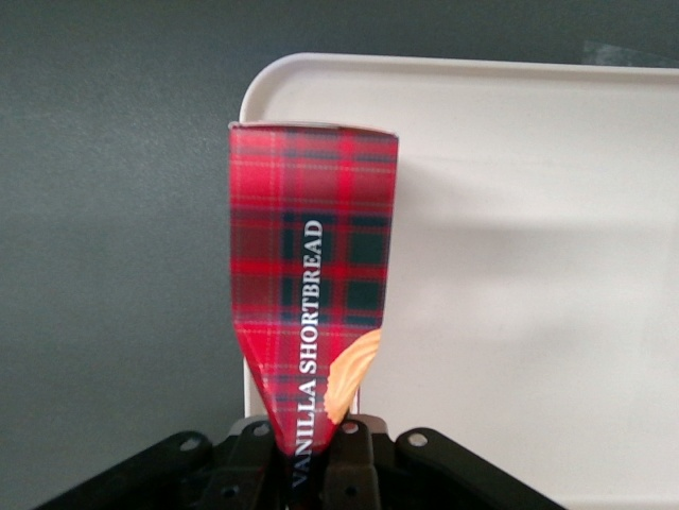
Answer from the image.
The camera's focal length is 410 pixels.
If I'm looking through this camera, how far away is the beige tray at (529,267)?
9.5 inches
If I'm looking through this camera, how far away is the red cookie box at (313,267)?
4.3 inches
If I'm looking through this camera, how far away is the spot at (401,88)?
8.7 inches
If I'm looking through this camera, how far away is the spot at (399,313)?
9.5 inches
